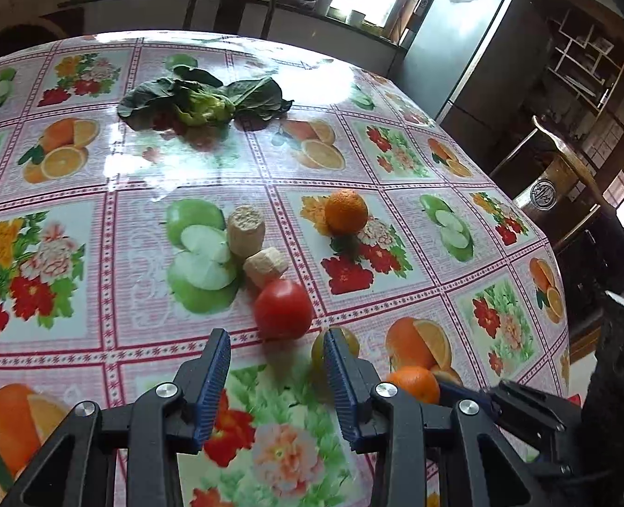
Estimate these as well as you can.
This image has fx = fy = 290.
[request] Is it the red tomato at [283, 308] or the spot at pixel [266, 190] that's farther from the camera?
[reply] The farther one is the spot at pixel [266, 190].
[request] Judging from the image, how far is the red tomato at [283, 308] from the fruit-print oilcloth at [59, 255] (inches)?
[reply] Estimated: 5.6 inches.
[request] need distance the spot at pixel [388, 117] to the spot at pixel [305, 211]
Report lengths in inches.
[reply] About 10.5 inches apart.
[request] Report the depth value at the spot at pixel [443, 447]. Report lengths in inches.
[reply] Somewhere near 2.5 inches.
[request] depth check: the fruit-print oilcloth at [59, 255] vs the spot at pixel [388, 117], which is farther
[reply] the spot at pixel [388, 117]
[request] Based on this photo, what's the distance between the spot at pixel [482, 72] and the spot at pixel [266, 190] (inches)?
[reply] That's roughly 55.8 inches.
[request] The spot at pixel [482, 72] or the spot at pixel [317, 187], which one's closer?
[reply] The spot at pixel [317, 187] is nearer.
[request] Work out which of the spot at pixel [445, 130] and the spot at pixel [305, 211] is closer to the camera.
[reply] The spot at pixel [305, 211] is closest.
